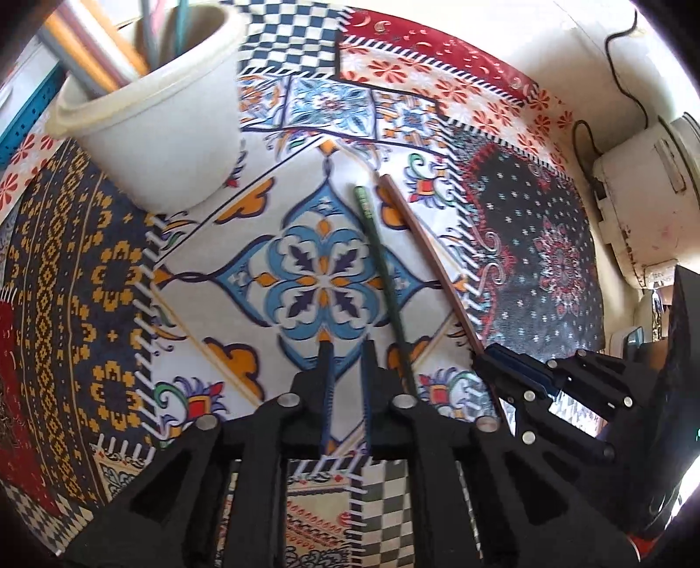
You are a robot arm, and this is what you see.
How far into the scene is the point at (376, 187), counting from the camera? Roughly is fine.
Approximately 168 millimetres
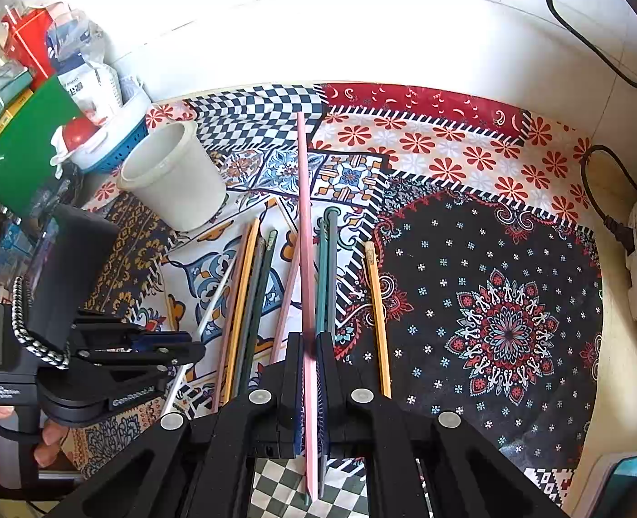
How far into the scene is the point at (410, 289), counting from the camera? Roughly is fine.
Approximately 215 millimetres
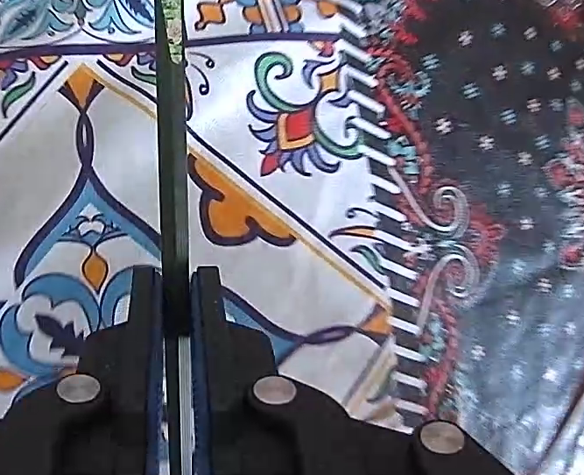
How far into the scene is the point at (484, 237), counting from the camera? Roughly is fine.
Approximately 209 millimetres
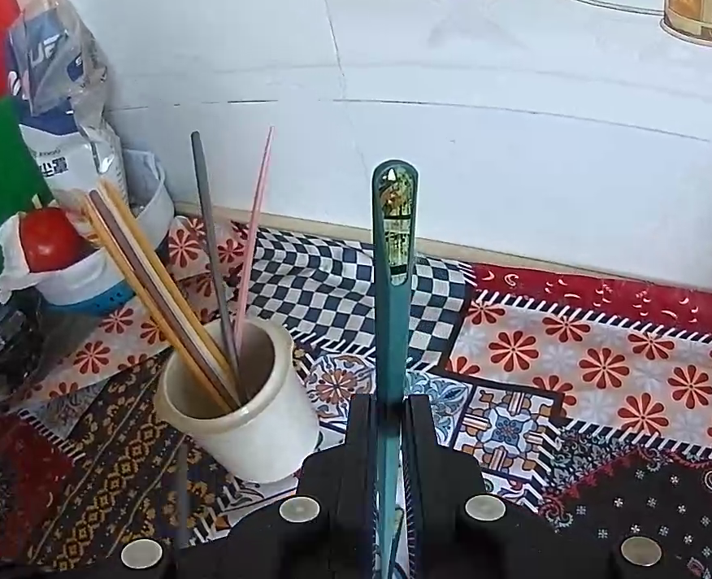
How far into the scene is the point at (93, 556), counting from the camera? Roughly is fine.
Approximately 322 millimetres
